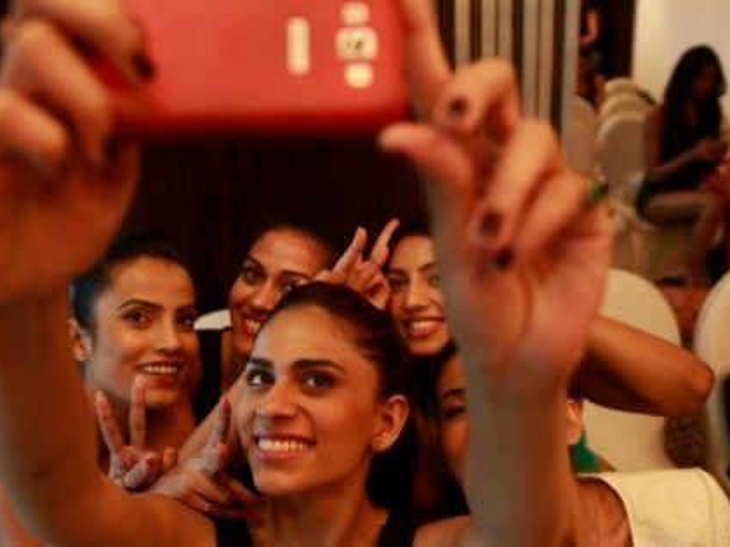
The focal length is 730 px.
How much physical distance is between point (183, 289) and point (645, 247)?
2527 mm

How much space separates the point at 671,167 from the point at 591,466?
7.55 feet

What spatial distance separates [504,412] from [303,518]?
0.42 metres

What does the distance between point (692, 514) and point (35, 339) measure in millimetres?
746

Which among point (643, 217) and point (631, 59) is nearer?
point (643, 217)

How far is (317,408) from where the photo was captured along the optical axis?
798mm

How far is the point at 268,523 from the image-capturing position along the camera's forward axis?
82cm

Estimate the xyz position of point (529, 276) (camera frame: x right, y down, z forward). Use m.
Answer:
(0.10, 0.00, 0.44)

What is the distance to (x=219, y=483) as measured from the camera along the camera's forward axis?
82cm

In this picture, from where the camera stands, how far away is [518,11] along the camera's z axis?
1.61 metres

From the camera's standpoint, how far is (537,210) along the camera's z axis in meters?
0.40

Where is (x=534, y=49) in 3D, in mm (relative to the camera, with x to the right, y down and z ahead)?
(370, -492, 1645)

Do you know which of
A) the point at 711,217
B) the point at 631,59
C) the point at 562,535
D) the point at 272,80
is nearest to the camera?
the point at 272,80

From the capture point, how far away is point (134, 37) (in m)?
0.36

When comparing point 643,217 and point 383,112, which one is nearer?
point 383,112

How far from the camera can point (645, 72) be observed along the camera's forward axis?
5.30 meters

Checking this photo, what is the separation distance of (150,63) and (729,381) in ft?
4.65

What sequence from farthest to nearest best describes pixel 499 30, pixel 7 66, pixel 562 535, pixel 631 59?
pixel 631 59 > pixel 499 30 > pixel 562 535 > pixel 7 66

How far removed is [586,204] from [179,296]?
79cm

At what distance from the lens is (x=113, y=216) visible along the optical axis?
0.42 m

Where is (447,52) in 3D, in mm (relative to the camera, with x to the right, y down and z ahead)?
(179, -482, 1624)

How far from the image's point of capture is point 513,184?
0.38 metres
